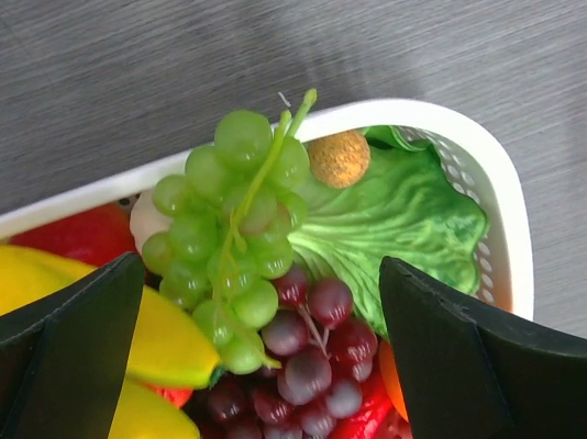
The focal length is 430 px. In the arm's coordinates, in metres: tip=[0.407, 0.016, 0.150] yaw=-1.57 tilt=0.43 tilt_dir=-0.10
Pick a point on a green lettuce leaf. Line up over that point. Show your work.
Green lettuce leaf: at (401, 212)
Where the gripper would land: (261, 245)
Offset right in the image ≈ 0.067 m
Offset up in the image ≈ -0.008 m, after correcting for the viewing angle (in raw pixels, the point is above the landing spot)
Image right, in the arm's axes = (cos(yaw), sin(yaw)) = (cos(-1.57), sin(-1.57)) = (0.001, -1.000)
Image up, in the arm's axes = (-sin(yaw), cos(yaw)) = (1.000, 0.001)
Move = offset right · image right + offset up · image up = 0.067 · (0.001, -1.000) + (-0.008) · (1.000, 0.001) = (-0.008, -0.067) m
New position = tip + move = (0.407, 0.016) + (-0.008, -0.067) = (0.399, -0.051) m
Length of the move = √((-0.008)² + (-0.067)²) = 0.067 m
Lined up before the move (within 0.02 m)? 0.067 ≥ 0.02, so no
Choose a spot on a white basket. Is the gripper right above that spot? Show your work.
White basket: at (477, 166)
Where the gripper would land: (261, 245)
Offset right in the image ≈ 0.099 m
Offset up in the image ≈ 0.015 m
Image right, in the arm's axes = (cos(yaw), sin(yaw)) = (cos(-1.57), sin(-1.57)) = (0.001, -1.000)
Image up, in the arm's axes = (-sin(yaw), cos(yaw)) = (1.000, 0.001)
Move = offset right · image right + offset up · image up = 0.099 · (0.001, -1.000) + 0.015 · (1.000, 0.001) = (0.015, -0.099) m
New position = tip + move = (0.407, 0.016) + (0.015, -0.099) = (0.422, -0.083) m
Length of the move = √(0.015² + (-0.099)²) = 0.100 m
Lined up (within 0.02 m)? 0.100 ≥ 0.02, so no
